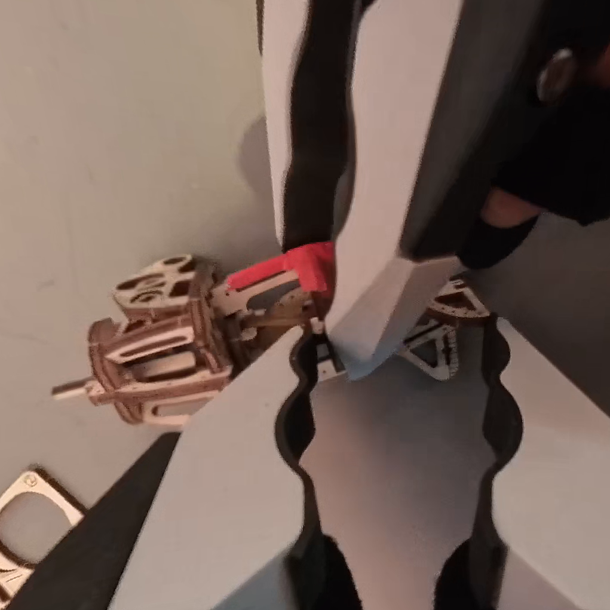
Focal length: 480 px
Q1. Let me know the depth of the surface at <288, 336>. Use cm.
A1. 12.7 cm

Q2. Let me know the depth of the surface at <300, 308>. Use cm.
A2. 15.2 cm

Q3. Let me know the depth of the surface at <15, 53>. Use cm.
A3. 19.4 cm

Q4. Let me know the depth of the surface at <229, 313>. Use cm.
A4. 15.0 cm

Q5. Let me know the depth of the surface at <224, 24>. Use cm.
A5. 17.6 cm

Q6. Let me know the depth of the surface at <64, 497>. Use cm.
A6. 20.3 cm

